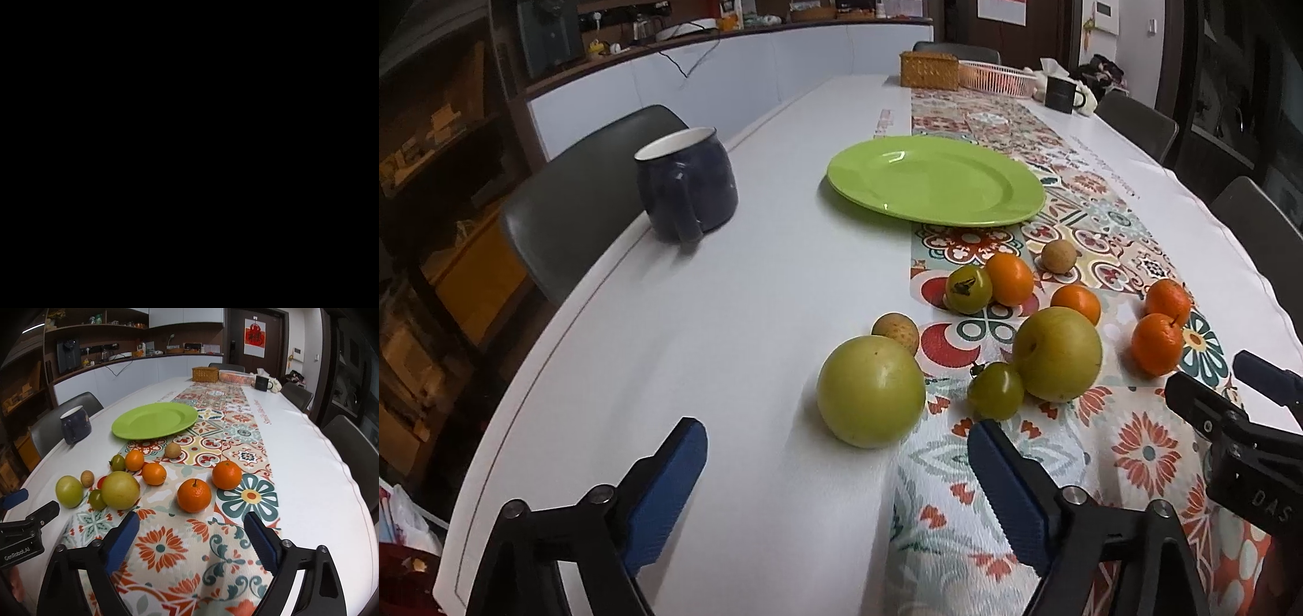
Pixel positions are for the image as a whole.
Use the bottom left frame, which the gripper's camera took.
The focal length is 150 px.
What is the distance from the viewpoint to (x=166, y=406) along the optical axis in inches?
16.03

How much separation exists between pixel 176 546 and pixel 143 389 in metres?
0.852

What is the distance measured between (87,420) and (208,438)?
0.338 metres

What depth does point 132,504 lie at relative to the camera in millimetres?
164

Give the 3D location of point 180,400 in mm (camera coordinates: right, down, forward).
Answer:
(-42, -266, 503)

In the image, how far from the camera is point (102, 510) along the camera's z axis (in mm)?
173

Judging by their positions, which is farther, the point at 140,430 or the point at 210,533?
the point at 140,430

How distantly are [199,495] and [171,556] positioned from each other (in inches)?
2.94

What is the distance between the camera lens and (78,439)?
0.311 meters

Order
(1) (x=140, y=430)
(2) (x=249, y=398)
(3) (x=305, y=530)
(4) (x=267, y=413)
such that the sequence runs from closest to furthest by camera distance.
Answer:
(3) (x=305, y=530) → (1) (x=140, y=430) → (4) (x=267, y=413) → (2) (x=249, y=398)

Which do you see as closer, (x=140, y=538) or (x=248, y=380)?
(x=140, y=538)

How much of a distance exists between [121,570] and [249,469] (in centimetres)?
23.3

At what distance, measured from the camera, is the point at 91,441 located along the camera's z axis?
0.313 m

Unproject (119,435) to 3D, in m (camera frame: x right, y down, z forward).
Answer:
(-0.156, -0.077, 0.278)

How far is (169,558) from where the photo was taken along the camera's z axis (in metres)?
0.133

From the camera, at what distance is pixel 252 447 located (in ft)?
0.912

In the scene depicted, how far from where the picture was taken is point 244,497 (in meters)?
0.191
